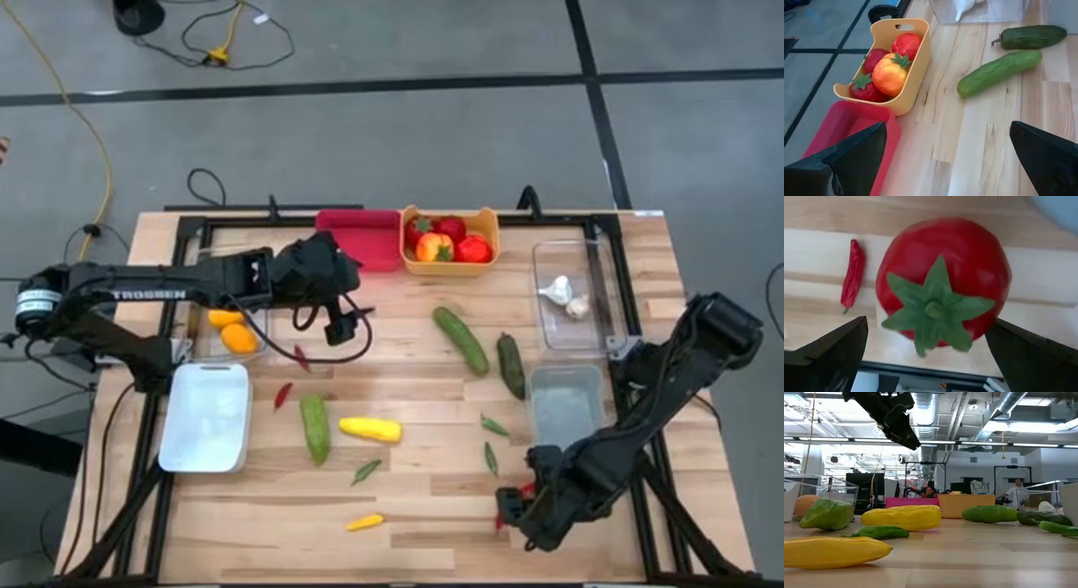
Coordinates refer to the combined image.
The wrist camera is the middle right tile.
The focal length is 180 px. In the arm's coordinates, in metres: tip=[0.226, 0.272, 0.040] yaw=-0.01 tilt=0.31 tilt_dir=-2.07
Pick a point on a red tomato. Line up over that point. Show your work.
Red tomato: pixel (943, 284)
Spot straight below the gripper: (931, 287)
Offset right in the picture ≈ 0.006 m
Offset up in the picture ≈ 0.040 m
Picture right, in the arm's axes = (cos(yaw), sin(yaw)) = (cos(-0.01), sin(-0.01)) = (1.000, -0.010)
Picture up, in the arm's axes = (-sin(yaw), cos(yaw)) = (0.010, 1.000)
Move = offset right × picture right + offset up × picture up = 0.006 × (1.000, -0.010) + 0.040 × (0.010, 1.000) = (0.006, 0.040) m
Target = tip + move = (0.226, 0.272) + (0.006, 0.040) = (0.232, 0.312) m
Distance to move = √(0.006² + 0.040²) = 0.040 m
Lined up already (within 0.02 m)? 0.040 ≥ 0.02, so no
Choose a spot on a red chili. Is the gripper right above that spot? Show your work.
Red chili: pixel (852, 275)
Spot straight below the gripper: (931, 287)
Offset right in the picture ≈ -0.060 m
Offset up in the picture ≈ 0.011 m
Picture right, in the arm's axes = (cos(yaw), sin(yaw)) = (cos(-0.01), sin(-0.01)) = (1.000, -0.010)
Picture up, in the arm's axes = (-sin(yaw), cos(yaw)) = (0.010, 1.000)
Move = offset right × picture right + offset up × picture up = -0.060 × (1.000, -0.010) + 0.011 × (0.010, 1.000) = (-0.060, 0.012) m
Target = tip + move = (0.226, 0.272) + (-0.060, 0.012) = (0.166, 0.284) m
Distance to move = √((-0.060)² + 0.012²) = 0.061 m
Lined up (within 0.02 m)? 0.061 ≥ 0.02, so no
